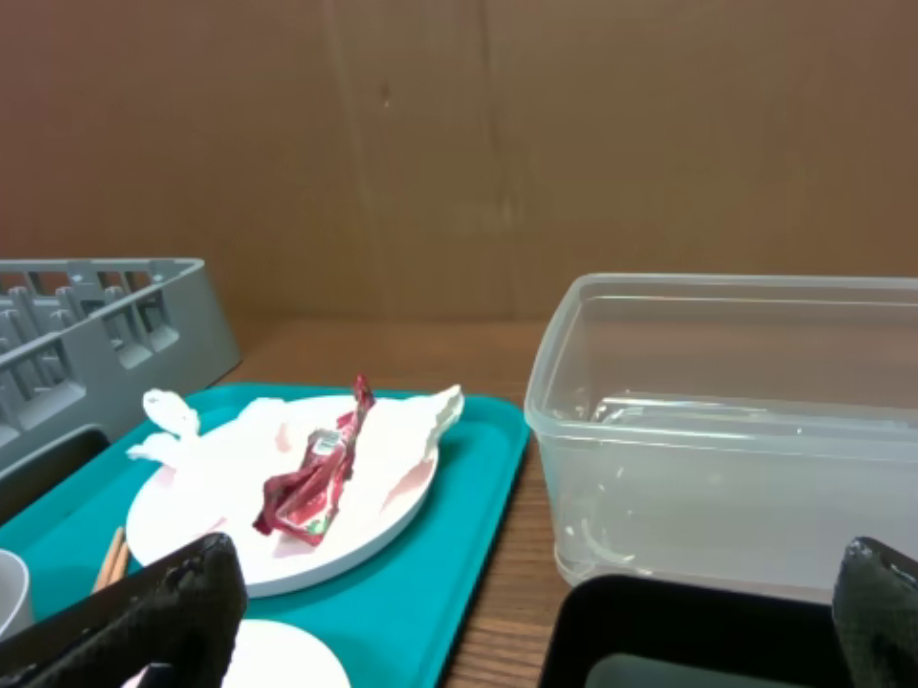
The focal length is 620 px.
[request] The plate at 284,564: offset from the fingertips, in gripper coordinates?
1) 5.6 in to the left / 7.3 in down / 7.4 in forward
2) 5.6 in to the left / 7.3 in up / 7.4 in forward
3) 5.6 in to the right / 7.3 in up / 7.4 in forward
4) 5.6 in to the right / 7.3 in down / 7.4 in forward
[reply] 1) 5.6 in to the left / 7.3 in down / 7.4 in forward
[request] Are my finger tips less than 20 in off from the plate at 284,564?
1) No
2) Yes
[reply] 2) Yes
